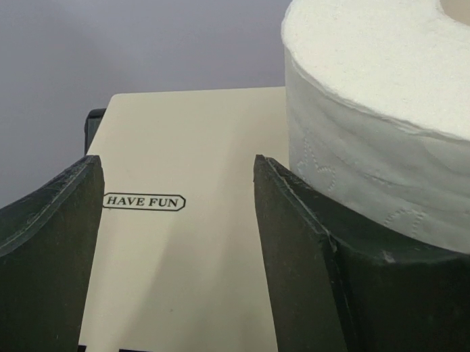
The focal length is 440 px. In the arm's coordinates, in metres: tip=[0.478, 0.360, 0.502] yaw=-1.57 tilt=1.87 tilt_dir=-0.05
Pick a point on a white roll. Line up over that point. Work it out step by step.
White roll: pixel (452, 79)
Spot straight below the gripper: (198, 261)
Gap right in the image ≈ 0.063 m
Gap up in the image ≈ -0.043 m (measured in the arm's xy plane; from this camera angle, the point appears above the landing spot)
Image right, in the arm's axes = (cos(yaw), sin(yaw)) = (cos(-1.57), sin(-1.57)) = (0.001, -1.000)
Image up, in the arm's axes = (-sin(yaw), cos(yaw)) = (1.000, 0.001)
Move = gap right · image right + gap up · image up = 0.063 · (0.001, -1.000) + (-0.043) · (1.000, 0.001) = (-0.043, -0.063) m
New position = tip + move = (0.478, 0.360) + (-0.043, -0.063) = (0.435, 0.297) m
Length of the move = √((-0.043)² + (-0.063)²) = 0.076 m
Lined up before moving (within 0.02 m)? 0.076 ≥ 0.02, so no
